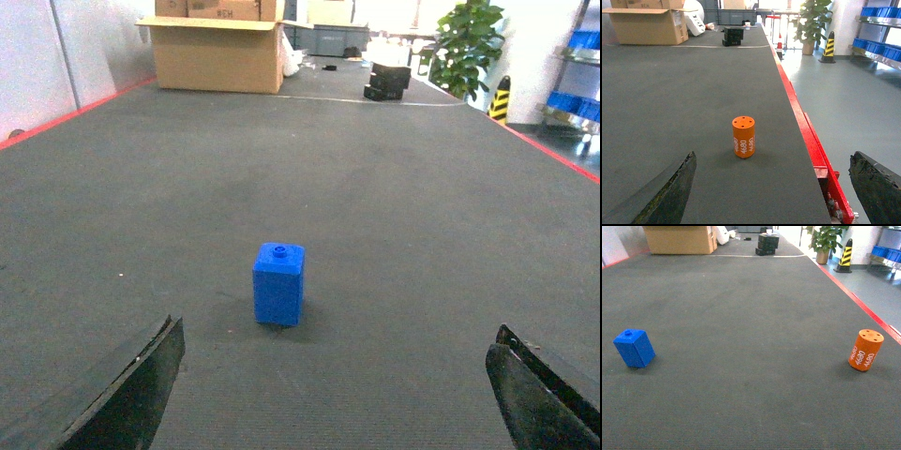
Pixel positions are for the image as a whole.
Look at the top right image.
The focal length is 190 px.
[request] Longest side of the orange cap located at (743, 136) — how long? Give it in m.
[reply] 0.089 m
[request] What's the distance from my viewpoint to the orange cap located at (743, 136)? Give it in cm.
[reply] 36.1 cm
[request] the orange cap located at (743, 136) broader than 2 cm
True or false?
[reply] true
